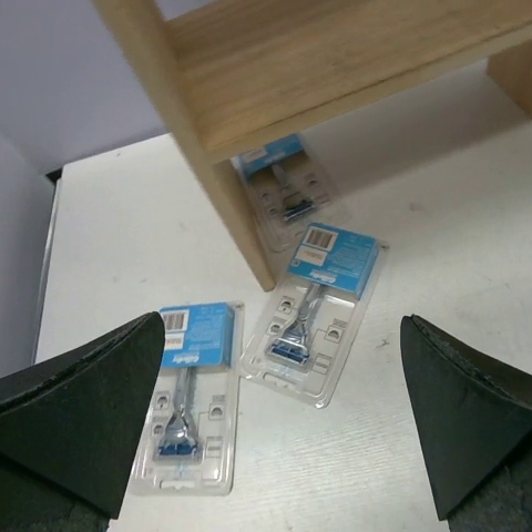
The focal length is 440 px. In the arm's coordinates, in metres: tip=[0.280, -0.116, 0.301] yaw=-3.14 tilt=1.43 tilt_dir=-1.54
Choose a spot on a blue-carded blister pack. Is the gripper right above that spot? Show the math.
Blue-carded blister pack: pixel (298, 348)
Spot straight below the gripper: (361, 452)
Error right in the image ~ -0.057 m
Error up in the image ~ 0.099 m
Image right, in the arm's axes = (cos(yaw), sin(yaw)) = (cos(-3.14), sin(-3.14)) = (-1.000, -0.002)
Image up, in the arm's axes = (-sin(yaw), cos(yaw)) = (0.002, -1.000)
Move = error right * image right + error up * image up = -0.057 * (-1.000, -0.002) + 0.099 * (0.002, -1.000) = (0.057, -0.099) m
New position = tip + move = (0.280, -0.116) + (0.057, -0.099) = (0.337, -0.215) m
Distance to move = sqrt(0.057**2 + (-0.099)**2) = 0.114 m
Lined up (within 0.02 m)? 0.114 >= 0.02, so no
